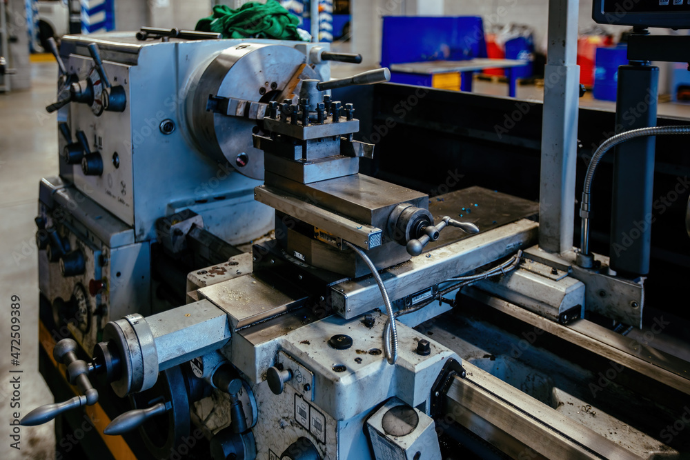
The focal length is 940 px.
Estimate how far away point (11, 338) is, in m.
2.940
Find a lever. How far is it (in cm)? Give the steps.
Position in the image: (73, 377)
Opposite edges: (44, 423), (76, 342)
Apparent size = sqrt((76 - 44)**2 + (423 - 342)**2) = 87 px
Actual size ~ 13.7 cm
Distance from the camera = focal length * actual size / apparent size = 940 * 13.7 / 87 = 148.0 cm
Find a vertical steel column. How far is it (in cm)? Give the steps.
Position in the image: (634, 170)
Opposite edges: (630, 274), (638, 63)
Apparent size = sqrt((638 - 630)**2 + (274 - 63)**2) = 211 px
Actual size ~ 39.5 cm
Distance from the camera = focal length * actual size / apparent size = 940 * 39.5 / 211 = 176.0 cm
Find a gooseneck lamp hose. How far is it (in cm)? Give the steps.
Position in the image: (389, 309)
Opposite edges: (353, 244), (395, 363)
Apparent size = sqrt((395 - 353)**2 + (363 - 244)**2) = 126 px
Actual size ~ 20.1 cm
Distance from the camera = focal length * actual size / apparent size = 940 * 20.1 / 126 = 150.0 cm
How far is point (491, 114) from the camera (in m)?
2.337
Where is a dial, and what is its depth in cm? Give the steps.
Position in the image: (81, 308)
Opposite edges: (78, 283), (85, 332)
Apparent size = sqrt((85 - 78)**2 + (332 - 283)**2) = 49 px
Actual size ~ 12.2 cm
Distance from the camera = focal length * actual size / apparent size = 940 * 12.2 / 49 = 234.0 cm
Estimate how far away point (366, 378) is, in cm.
146.4
